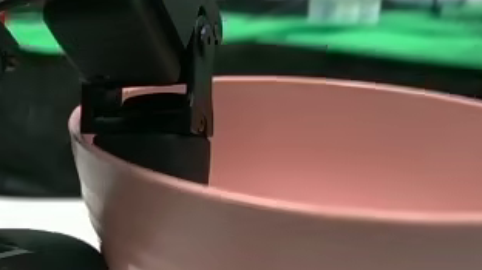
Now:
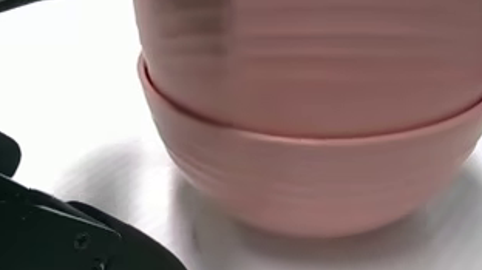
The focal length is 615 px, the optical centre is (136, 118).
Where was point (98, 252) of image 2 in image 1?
on the gripper
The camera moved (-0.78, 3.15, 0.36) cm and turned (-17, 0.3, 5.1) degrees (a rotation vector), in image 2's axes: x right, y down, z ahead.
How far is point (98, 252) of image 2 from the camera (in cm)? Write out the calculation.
In image 1: it moves with the camera, so can't triangulate
Depth by eye ~ 11.1 cm
